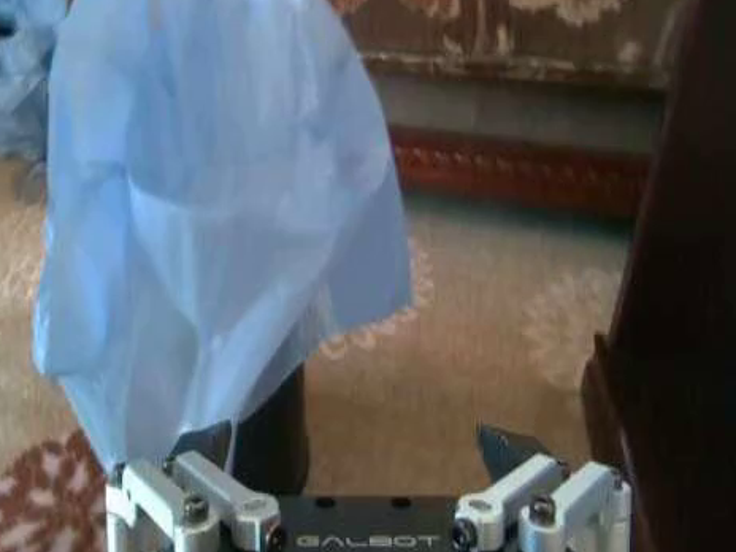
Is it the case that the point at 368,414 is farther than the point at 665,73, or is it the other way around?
the point at 665,73

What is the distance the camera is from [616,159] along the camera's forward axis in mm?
964

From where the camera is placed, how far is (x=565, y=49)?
83.1cm

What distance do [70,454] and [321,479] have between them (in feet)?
1.019

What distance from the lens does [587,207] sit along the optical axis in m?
0.994

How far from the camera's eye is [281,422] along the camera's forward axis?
522 millimetres

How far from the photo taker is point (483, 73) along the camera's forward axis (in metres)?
0.886

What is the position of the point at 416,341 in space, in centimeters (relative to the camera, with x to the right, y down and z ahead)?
(7.3, 7.6, 81.0)

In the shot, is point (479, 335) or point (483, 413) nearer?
point (483, 413)

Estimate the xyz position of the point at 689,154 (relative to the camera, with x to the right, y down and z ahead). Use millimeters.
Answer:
(345, -98, 584)

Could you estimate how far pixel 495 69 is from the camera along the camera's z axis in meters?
0.866

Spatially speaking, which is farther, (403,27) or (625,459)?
(403,27)

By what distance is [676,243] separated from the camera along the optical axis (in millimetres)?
616

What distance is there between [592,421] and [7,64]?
1.413 meters

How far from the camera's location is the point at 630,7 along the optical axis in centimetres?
80.6

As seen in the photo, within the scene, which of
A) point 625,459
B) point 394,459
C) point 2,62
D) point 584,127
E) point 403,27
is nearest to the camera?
point 625,459

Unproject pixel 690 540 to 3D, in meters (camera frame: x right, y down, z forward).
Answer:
(0.282, 0.174, 0.478)

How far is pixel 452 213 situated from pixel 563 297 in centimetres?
28.4

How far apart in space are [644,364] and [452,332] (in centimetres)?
26.8

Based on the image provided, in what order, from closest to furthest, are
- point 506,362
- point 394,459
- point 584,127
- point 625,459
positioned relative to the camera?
point 625,459 → point 394,459 → point 506,362 → point 584,127

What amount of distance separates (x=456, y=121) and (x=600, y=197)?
0.283 metres

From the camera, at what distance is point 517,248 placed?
40.55 inches

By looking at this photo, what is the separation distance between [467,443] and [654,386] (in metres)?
0.219
